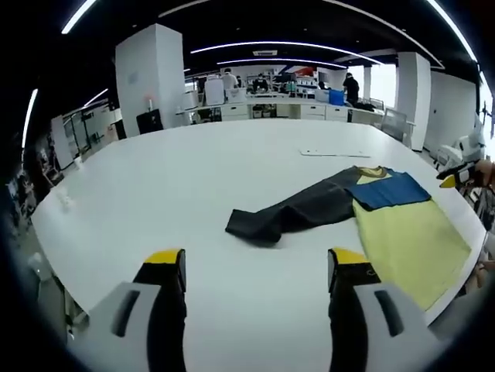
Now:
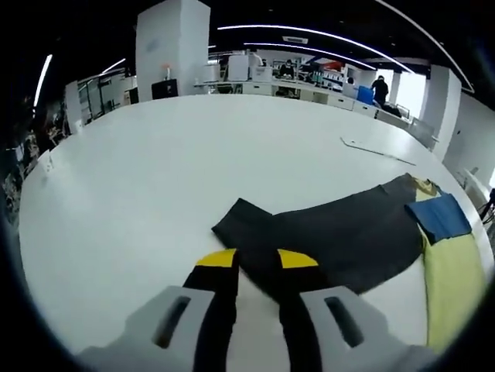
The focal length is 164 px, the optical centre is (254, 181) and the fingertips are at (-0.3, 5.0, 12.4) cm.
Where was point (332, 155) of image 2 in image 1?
[291, 165]
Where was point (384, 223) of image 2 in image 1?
[322, 202]
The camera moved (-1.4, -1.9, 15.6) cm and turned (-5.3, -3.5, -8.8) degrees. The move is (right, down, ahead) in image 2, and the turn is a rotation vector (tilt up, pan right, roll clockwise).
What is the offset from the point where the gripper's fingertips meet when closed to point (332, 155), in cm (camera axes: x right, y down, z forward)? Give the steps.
Same point in image 1: (291, 165)
Lens distortion: too large to triangulate
Estimated depth ≈ 30.7 cm
Right of the camera ≈ 16.1 cm
Down from the camera ≈ -5.5 cm
Offset = (right, down, depth) - fingertips = (16.1, -5.5, 30.7) - (-0.3, 5.0, 12.4) = (16.4, -10.5, 18.3) cm
Between the fingers? no
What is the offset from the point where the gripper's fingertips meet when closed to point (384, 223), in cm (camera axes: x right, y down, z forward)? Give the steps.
Same point in image 1: (322, 202)
Lens distortion: too large to triangulate
Estimated depth ≈ 16.0 cm
Right of the camera ≈ 17.0 cm
Down from the camera ≈ 5.5 cm
Offset = (right, down, depth) - fingertips = (17.0, 5.5, 16.0) - (-0.3, 5.0, 12.4) = (17.3, 0.5, 3.6) cm
Between the fingers? no
